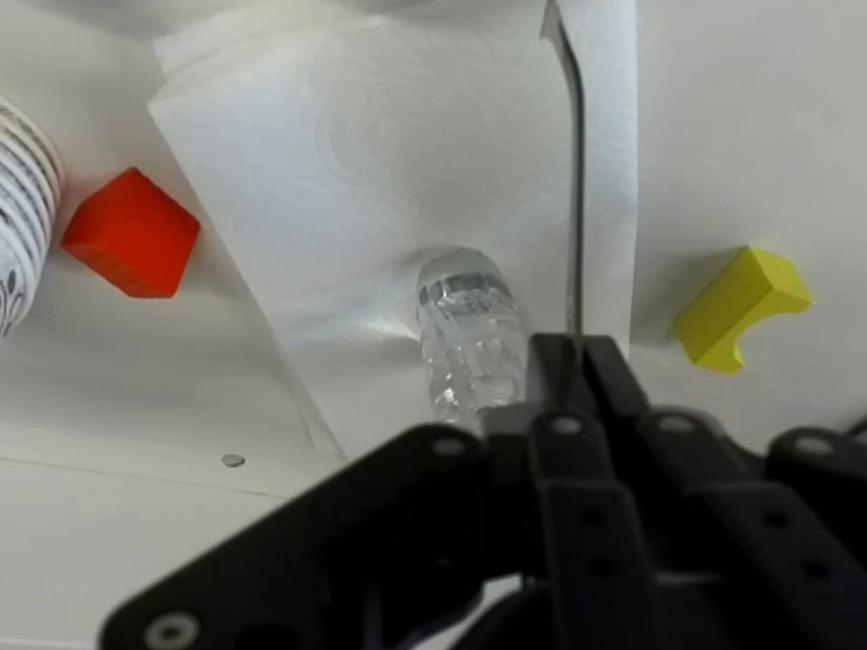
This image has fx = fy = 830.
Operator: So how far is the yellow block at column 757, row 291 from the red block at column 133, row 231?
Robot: about 11.2 in
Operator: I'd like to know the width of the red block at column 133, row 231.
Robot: about 1.9 in
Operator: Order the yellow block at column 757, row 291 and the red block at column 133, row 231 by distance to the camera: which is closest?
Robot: the red block
